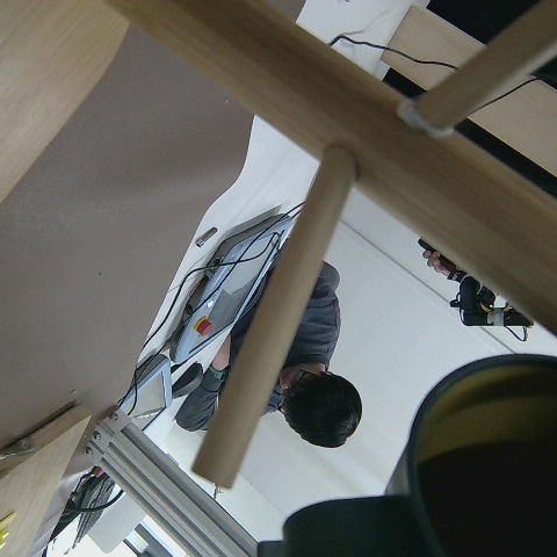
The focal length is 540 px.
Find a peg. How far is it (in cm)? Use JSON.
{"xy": [269, 337], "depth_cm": 11.6}
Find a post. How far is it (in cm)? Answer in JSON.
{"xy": [403, 151], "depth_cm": 12.3}
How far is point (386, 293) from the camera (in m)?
2.426
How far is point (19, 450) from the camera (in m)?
0.426
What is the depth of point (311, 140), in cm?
13.4
